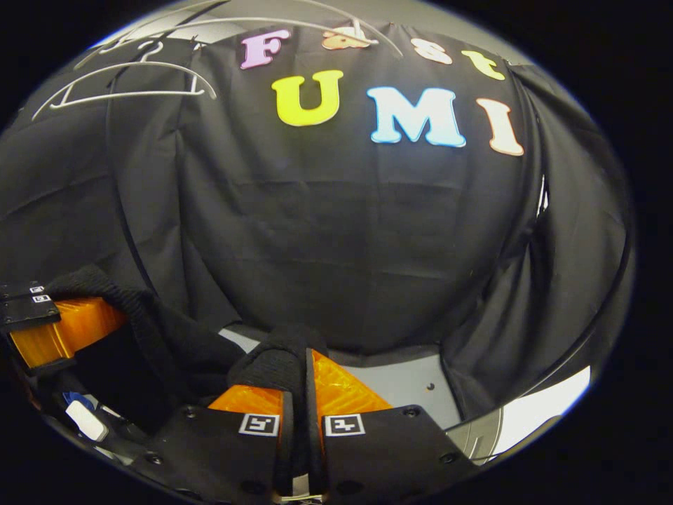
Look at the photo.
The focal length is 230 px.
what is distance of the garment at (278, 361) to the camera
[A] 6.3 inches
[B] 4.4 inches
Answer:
B
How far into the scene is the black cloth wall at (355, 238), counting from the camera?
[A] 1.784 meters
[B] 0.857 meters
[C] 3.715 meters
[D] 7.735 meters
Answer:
B
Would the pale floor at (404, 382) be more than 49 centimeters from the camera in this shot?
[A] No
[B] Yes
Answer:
B
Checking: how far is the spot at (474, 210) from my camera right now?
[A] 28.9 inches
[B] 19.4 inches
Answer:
A
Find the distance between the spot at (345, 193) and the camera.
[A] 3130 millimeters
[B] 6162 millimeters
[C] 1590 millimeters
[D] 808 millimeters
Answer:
D
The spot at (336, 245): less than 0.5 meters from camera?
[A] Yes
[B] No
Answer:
B
